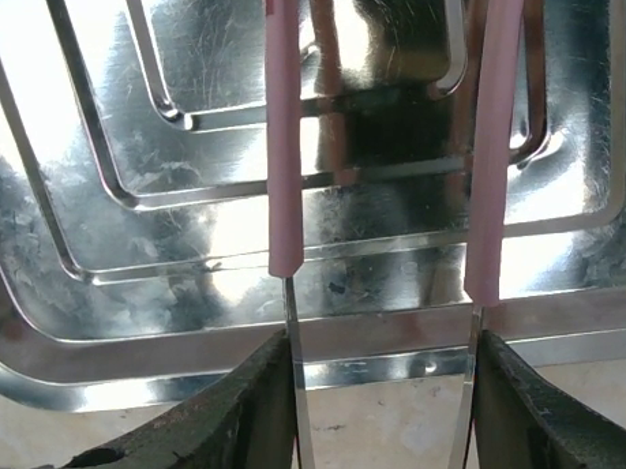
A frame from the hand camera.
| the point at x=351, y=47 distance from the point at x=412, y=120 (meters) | 0.026 |
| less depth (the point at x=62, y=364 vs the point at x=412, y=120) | point at x=412, y=120 |
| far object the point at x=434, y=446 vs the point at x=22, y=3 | point at x=434, y=446 |
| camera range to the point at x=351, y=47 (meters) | 0.165 |
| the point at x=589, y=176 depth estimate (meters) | 0.165 |
